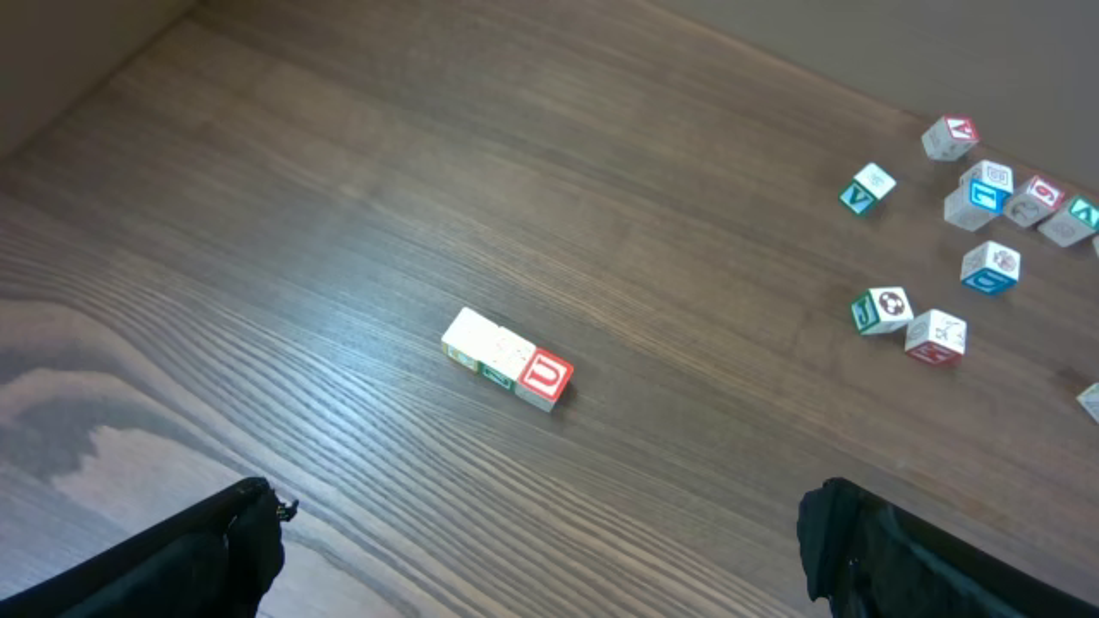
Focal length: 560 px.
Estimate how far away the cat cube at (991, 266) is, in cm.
46.7
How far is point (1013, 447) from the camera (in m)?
0.439
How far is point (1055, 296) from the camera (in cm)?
50.3
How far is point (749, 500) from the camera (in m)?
0.398
